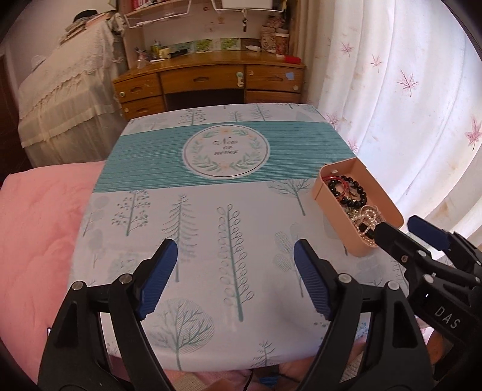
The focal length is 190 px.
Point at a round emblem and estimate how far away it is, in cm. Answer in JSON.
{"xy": [226, 153], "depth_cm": 41.4}
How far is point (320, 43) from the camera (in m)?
0.605
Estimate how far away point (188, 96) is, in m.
0.993
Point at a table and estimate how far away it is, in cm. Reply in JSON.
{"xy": [211, 235], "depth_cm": 28.8}
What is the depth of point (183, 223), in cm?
30.2
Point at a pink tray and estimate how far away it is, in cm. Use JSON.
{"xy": [331, 207], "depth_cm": 28.3}
